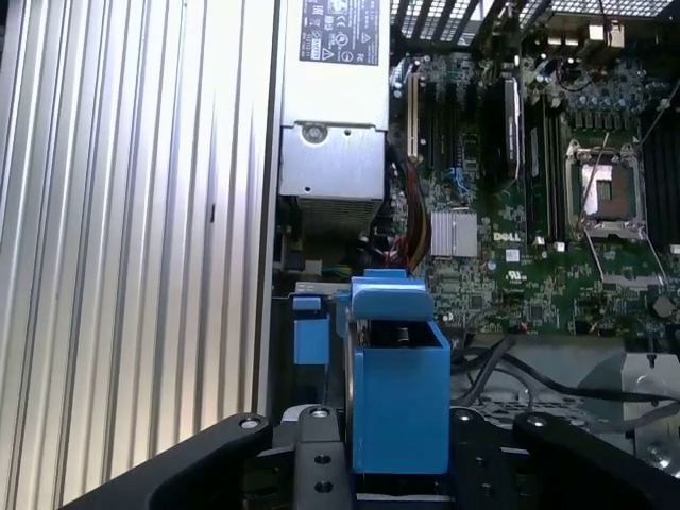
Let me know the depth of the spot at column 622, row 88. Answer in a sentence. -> Relative to the camera, the spot at column 622, row 88 sits at a depth of 0.424 metres.
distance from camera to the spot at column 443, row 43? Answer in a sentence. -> The camera is separated from the spot at column 443, row 43 by 0.414 metres.
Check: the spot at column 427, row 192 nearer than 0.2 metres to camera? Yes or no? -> No.
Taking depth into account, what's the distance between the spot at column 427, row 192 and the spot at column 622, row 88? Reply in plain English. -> Straight-line distance, the spot at column 427, row 192 to the spot at column 622, row 88: 0.235 metres.
